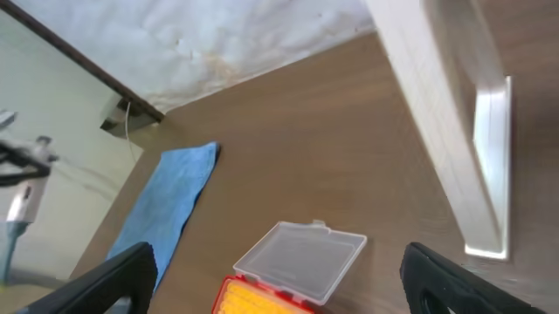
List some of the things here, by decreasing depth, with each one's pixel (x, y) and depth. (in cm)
1. blue cloth: [159, 215], 62.3 cm
2. white metal frame: [423, 41], 12.1 cm

